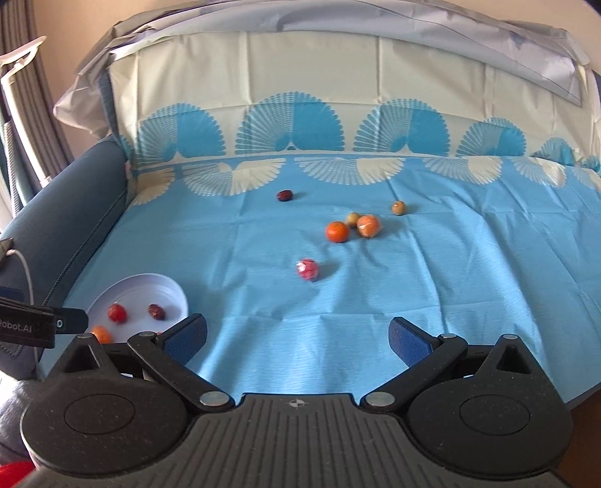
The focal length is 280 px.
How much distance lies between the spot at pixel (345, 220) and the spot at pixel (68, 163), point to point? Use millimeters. Around 1141 millimeters, point to point.
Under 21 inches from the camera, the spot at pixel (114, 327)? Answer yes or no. yes
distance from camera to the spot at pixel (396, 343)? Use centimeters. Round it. I'd say 12 centimeters.
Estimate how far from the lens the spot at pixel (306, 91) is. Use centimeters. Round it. Its depth is about 60 centimeters.
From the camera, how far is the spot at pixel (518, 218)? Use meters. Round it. Close to 0.47 meters.
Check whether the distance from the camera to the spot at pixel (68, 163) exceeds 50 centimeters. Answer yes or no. yes
